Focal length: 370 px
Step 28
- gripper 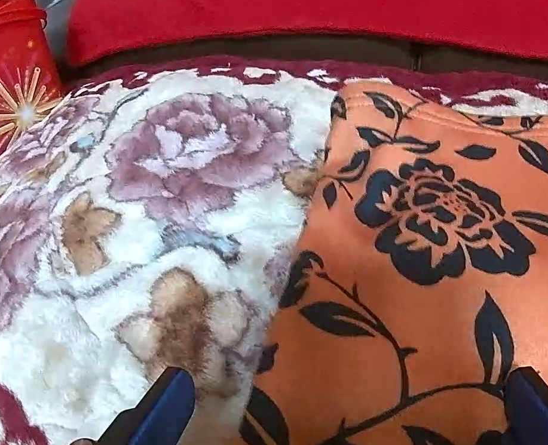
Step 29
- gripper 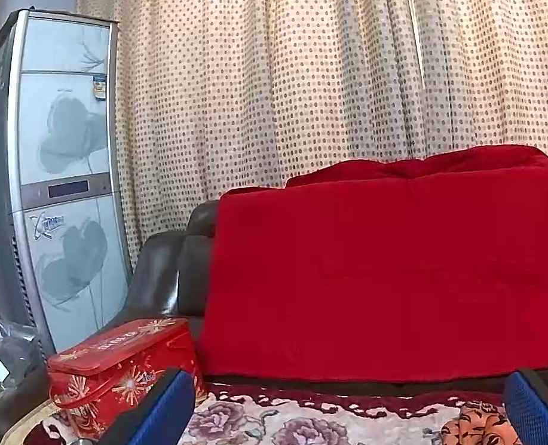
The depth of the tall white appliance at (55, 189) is 112 centimeters.
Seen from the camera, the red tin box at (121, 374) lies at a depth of 56 centimeters.
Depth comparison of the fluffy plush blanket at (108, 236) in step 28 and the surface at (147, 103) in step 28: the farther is the surface at (147, 103) in step 28.
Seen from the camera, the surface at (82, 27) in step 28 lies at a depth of 44 centimeters.
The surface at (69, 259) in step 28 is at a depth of 18 centimeters.
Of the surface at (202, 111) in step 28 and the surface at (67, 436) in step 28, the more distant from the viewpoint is the surface at (202, 111) in step 28.
